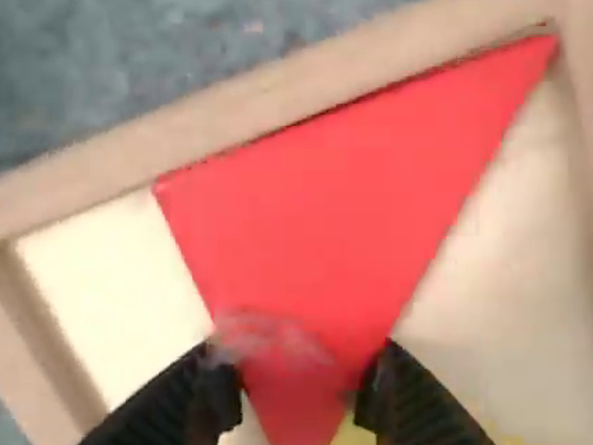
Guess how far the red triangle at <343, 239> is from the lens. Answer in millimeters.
113 millimeters

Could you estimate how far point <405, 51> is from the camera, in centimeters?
10.2 centimeters

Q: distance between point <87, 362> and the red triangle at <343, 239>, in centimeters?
5.5 centimeters

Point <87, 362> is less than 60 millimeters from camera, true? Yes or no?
No

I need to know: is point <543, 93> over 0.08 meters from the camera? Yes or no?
Yes

